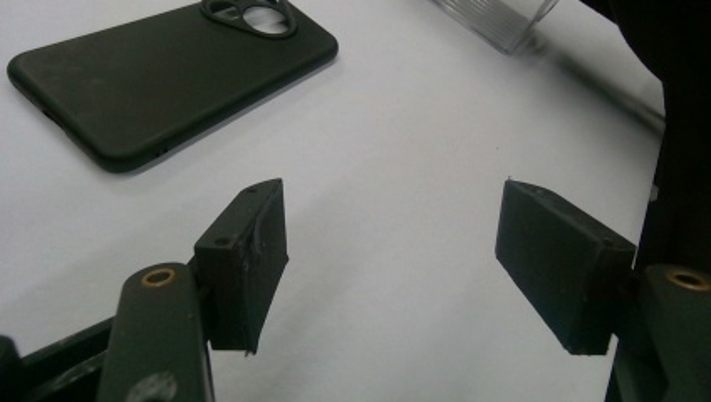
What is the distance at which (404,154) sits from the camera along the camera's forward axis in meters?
0.222

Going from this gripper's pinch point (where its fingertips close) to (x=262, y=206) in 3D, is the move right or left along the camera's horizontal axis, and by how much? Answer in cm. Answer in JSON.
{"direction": "left", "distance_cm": 3.3}

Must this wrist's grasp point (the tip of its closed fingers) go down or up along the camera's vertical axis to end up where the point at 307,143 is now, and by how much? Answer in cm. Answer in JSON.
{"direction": "up", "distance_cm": 3.4}

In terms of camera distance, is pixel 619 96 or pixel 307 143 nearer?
pixel 307 143

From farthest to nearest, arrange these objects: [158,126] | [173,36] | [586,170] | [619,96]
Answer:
[619,96] > [586,170] > [173,36] > [158,126]

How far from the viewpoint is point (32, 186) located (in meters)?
0.146

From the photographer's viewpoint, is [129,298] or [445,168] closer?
[129,298]

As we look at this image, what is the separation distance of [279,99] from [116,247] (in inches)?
4.56

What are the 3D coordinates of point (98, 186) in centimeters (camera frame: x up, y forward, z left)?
(0.6, 15.4, 11.0)

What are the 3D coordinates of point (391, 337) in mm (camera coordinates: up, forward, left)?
(-60, 160, -16)

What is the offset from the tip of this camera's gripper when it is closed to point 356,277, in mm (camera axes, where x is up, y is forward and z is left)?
(-33, 58, 10)

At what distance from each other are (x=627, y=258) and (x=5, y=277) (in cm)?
18.6

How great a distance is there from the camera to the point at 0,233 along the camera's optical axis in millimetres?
134

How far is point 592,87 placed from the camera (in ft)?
1.145

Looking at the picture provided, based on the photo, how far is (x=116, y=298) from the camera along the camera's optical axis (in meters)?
0.135

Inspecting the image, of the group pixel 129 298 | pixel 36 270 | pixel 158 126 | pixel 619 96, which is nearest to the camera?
pixel 129 298

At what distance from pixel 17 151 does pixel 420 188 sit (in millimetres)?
189

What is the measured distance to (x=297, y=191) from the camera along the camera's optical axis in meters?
0.184

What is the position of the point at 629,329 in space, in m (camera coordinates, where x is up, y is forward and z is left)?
(-0.024, 0.067, -0.051)

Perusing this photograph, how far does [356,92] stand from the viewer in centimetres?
23.8

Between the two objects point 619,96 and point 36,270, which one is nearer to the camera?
point 36,270

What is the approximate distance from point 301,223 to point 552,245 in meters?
0.117

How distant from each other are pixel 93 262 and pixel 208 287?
0.098 meters

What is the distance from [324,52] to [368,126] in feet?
0.191

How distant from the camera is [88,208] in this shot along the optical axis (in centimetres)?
14.8

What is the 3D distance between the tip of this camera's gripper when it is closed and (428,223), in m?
0.094

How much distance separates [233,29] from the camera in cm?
21.7
